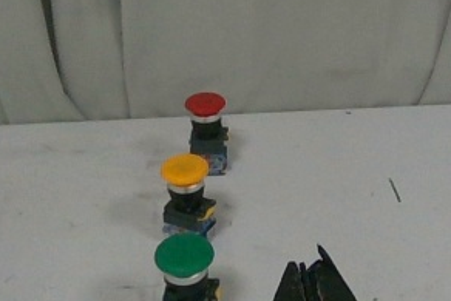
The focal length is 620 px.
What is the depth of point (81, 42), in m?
0.631
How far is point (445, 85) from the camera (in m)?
0.689
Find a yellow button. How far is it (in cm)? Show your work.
Position in the image: (181, 170)
Edge pixels: (161, 169), (207, 169)
Size in pixels = 207 - 161 = 46 px
Actual size ≈ 3.6 cm
Depth = focal length × actual size / size in pixels = 620 × 3.6 / 46 = 48.5 cm
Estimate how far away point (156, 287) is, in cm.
47.1
